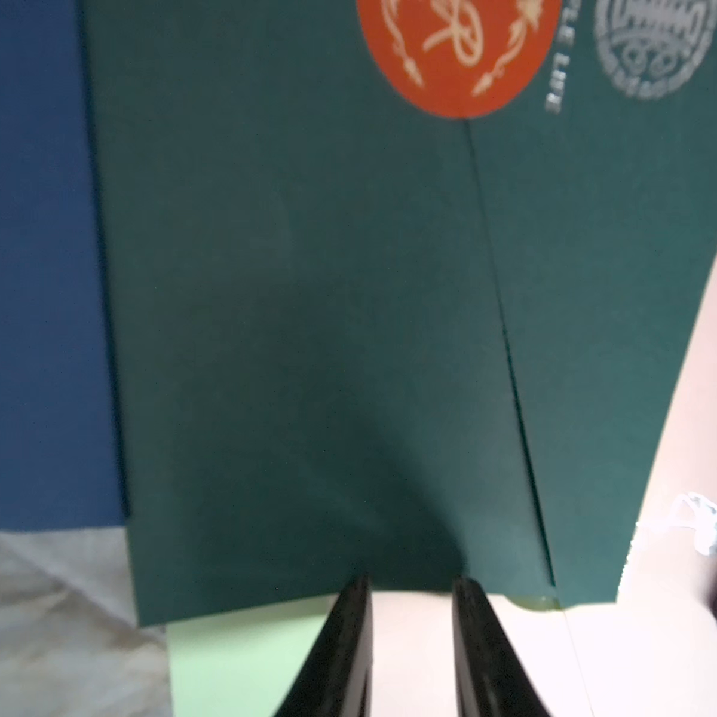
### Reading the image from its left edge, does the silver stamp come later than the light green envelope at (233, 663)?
Yes

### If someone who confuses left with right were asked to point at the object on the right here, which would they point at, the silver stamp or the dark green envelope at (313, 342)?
The dark green envelope

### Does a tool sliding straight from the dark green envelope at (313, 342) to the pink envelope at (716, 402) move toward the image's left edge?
No

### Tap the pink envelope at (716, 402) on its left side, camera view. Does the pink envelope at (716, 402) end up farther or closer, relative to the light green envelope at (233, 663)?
Farther

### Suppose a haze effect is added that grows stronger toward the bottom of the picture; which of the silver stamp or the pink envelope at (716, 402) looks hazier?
The pink envelope

